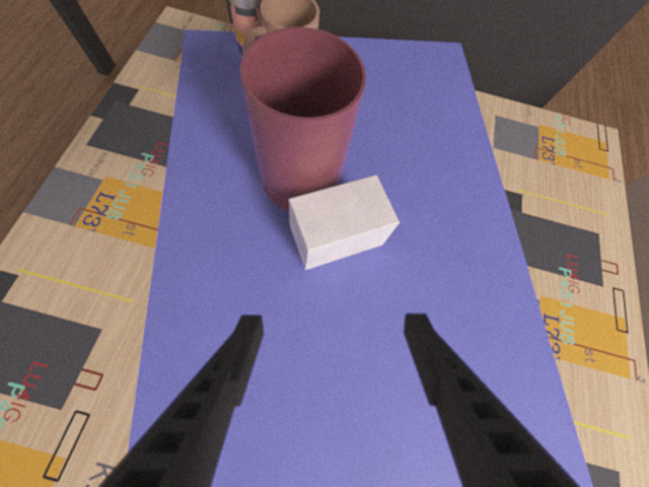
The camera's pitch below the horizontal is 69 degrees.
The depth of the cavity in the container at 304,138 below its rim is 15.1 centimeters.
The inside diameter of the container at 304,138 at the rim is 9.4 centimeters.
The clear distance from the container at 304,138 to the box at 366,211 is 0.9 centimeters.
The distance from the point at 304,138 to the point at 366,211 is 9.9 centimeters.
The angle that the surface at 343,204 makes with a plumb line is 90 degrees.
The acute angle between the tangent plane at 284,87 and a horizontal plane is 90 degrees.
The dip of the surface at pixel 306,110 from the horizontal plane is 89 degrees.
